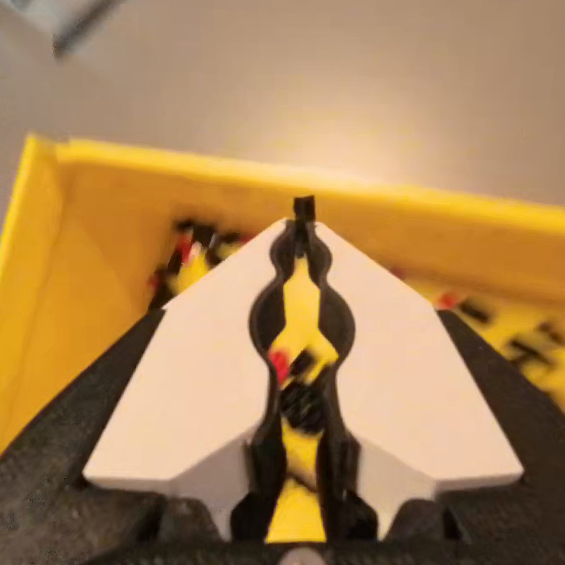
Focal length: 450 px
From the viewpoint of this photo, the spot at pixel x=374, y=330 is 9 cm away.
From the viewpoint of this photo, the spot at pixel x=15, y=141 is 44 cm away.
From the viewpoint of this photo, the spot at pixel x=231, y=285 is 10 cm away.
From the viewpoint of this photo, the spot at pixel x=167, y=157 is 20 cm away.
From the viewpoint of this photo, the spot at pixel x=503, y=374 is 8 cm away.
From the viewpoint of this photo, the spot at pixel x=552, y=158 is 21 cm away.
